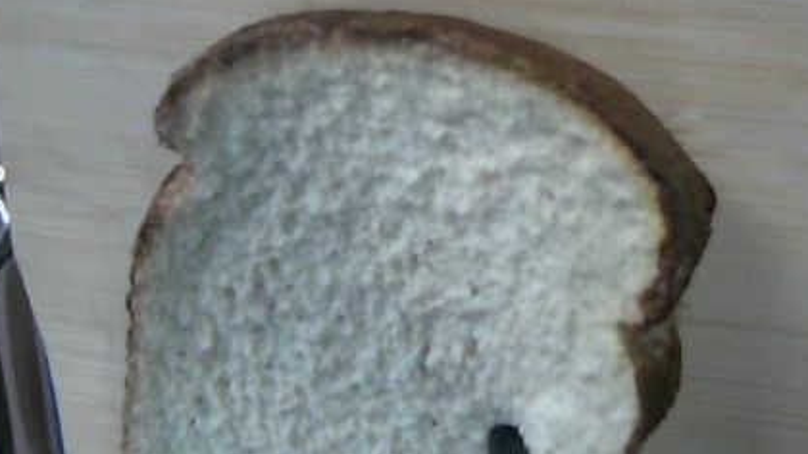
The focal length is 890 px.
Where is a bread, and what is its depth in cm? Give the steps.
Location: (424, 233)
Edges: (129, 311), (677, 333)
Apparent size = √((677 - 129)² + (333 - 311)²) = 548 px
Actual size ≈ 9.3 cm
Depth = focal length · actual size / apparent size = 890 · 9.3 / 548 = 15.1 cm
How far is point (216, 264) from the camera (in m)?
0.15
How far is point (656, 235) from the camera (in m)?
0.13
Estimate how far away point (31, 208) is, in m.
0.17
